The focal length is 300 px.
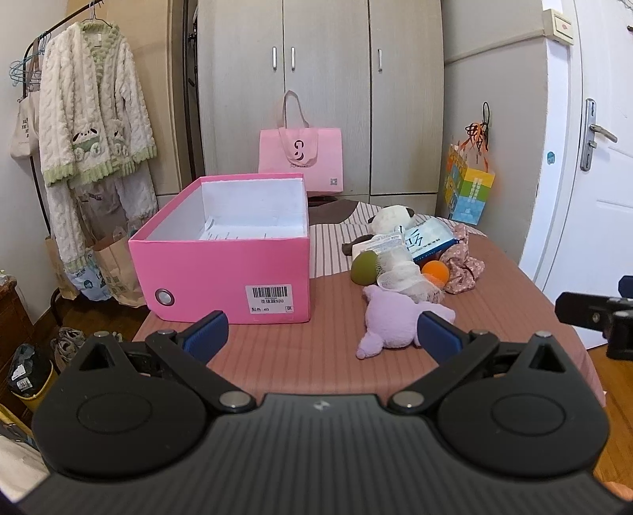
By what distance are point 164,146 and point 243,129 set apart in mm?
415

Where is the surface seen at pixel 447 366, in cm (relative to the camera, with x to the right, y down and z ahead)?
(3.5, 3.4, 7.1)

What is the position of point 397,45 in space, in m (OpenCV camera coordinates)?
(0.327, -0.832, 1.005)

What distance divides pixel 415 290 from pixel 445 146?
43.89 inches

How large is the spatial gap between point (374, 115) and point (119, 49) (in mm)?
1134

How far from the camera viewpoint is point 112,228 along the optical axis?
4.246ft

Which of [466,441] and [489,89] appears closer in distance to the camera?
[466,441]

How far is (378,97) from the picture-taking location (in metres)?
1.101

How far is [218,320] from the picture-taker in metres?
0.125

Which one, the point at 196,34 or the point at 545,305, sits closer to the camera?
the point at 545,305

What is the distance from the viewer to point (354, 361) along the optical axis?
282 mm

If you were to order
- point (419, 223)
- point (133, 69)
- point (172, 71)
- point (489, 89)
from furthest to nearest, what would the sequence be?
point (172, 71) > point (133, 69) > point (489, 89) > point (419, 223)

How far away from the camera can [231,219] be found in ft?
1.852

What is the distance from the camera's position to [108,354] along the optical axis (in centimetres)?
7.0

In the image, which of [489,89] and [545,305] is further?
[489,89]

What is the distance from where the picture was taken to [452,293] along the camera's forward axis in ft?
1.261

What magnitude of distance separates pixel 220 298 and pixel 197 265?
0.048m

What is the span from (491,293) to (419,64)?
3.572ft

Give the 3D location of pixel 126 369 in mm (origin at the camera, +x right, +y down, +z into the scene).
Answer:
(-52, 34, 62)

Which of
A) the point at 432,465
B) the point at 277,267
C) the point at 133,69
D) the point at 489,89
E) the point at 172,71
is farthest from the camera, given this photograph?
the point at 172,71

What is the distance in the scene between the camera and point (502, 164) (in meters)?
0.805

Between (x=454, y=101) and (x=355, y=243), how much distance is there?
3.399 feet

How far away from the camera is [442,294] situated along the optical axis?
13.23 inches
